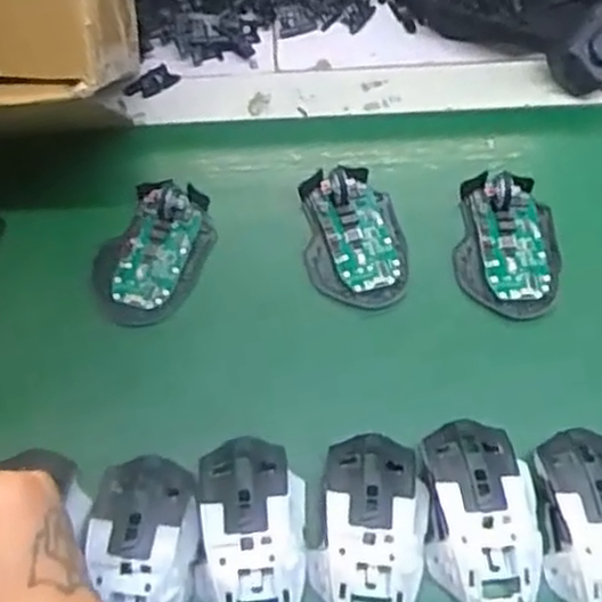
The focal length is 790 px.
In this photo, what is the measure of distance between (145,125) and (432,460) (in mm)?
349

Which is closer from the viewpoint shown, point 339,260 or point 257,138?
point 339,260

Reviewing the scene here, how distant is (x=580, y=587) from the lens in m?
0.47

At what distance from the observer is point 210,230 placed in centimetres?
58.9

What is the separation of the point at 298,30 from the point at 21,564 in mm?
505

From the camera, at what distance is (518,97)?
657mm

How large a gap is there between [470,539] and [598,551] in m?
0.07

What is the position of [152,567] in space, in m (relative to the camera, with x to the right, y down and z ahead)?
(-0.085, 0.151, 0.451)

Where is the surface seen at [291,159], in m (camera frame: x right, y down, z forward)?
(-0.008, -0.114, 0.625)

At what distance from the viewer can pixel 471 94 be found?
0.66m

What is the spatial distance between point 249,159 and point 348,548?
0.31 meters

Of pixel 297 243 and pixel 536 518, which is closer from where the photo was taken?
pixel 536 518

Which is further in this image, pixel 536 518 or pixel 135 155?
pixel 135 155

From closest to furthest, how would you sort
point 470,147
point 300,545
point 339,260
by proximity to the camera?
point 300,545, point 339,260, point 470,147

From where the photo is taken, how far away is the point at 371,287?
0.56 metres

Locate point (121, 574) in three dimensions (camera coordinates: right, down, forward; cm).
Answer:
(-10.2, 15.5, 44.9)

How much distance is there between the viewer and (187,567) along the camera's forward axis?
1.517 feet

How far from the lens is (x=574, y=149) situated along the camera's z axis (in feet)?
2.07

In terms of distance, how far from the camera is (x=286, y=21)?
68.9 cm

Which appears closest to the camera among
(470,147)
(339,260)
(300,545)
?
(300,545)

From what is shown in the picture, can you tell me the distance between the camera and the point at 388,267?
57.0cm

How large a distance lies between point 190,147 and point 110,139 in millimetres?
66

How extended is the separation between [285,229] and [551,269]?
0.20 metres
